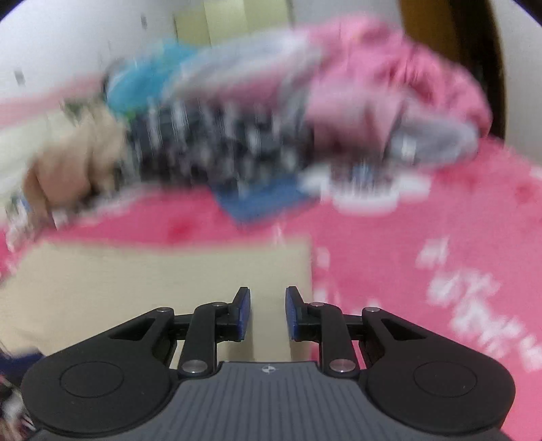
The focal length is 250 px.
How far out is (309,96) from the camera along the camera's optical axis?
0.43 meters

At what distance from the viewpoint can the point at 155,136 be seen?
469 mm

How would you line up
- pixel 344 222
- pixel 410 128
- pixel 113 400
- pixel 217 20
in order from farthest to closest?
pixel 217 20 > pixel 410 128 > pixel 344 222 > pixel 113 400

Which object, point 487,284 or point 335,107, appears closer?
point 487,284

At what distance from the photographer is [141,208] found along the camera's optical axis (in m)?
0.48

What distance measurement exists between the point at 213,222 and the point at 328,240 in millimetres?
180

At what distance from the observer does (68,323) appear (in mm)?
186

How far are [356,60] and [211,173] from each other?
1.754 ft

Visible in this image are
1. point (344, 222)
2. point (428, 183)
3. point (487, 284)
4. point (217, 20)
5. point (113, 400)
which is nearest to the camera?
point (113, 400)

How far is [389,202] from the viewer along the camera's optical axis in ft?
1.11

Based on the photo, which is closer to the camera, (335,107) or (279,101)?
(335,107)

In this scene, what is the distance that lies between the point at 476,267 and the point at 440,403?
231mm

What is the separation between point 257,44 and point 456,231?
1.992 feet

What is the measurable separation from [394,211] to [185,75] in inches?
21.61

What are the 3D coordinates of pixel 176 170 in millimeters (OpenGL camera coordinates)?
(-193, 129, -484)

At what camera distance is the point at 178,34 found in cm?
164.5

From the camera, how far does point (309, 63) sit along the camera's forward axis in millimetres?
526

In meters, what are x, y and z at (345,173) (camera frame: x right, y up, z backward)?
(0.136, 0.111, -0.445)

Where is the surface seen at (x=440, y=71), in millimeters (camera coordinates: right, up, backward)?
(581, 557, -592)

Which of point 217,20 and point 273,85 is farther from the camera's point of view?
point 217,20

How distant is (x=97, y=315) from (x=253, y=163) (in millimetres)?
372

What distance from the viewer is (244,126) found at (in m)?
0.47

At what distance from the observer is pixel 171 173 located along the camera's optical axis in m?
0.50
